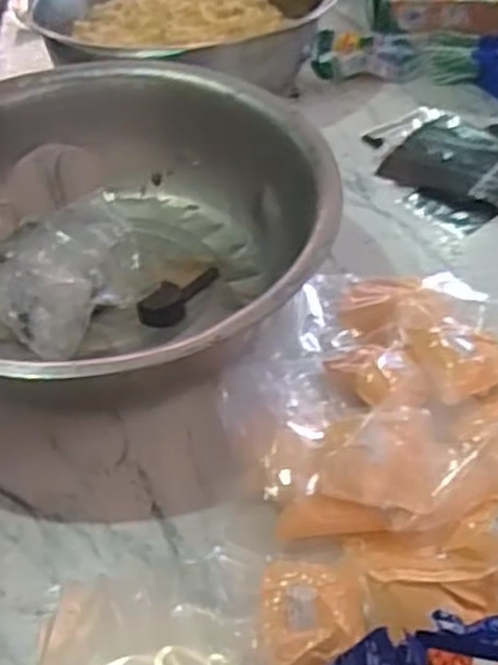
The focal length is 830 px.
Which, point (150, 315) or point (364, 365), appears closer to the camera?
point (364, 365)

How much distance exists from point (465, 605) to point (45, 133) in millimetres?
888

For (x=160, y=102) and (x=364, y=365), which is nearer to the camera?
(x=364, y=365)

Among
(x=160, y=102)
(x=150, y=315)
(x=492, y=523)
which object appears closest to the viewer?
(x=492, y=523)

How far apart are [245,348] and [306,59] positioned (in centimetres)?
78.3

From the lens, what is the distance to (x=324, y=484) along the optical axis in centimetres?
82.6

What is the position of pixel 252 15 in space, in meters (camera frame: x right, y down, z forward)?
(0.004, -0.584, 1.620)

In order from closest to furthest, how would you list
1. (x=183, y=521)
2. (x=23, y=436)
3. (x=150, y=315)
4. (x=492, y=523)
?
(x=492, y=523)
(x=183, y=521)
(x=23, y=436)
(x=150, y=315)

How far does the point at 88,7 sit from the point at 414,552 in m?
1.262

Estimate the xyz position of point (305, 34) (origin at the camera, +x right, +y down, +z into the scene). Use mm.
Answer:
(103, -552, 1631)

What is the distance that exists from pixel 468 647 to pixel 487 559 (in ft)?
0.405

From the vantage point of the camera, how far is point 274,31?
1.613 m

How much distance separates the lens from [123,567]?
0.830 m

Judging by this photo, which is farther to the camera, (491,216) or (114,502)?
(491,216)

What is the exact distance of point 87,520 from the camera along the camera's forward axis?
0.892 m

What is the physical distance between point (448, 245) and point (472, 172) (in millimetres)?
174

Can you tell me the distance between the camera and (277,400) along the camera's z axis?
3.207 feet

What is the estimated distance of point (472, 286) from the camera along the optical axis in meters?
1.158

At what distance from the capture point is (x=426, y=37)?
163.1 centimetres

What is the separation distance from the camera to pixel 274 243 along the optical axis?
3.977 ft

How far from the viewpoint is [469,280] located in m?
1.178

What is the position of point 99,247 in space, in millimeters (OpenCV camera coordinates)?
(-198, -109, 1098)

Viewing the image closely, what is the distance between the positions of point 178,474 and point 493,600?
36.7cm
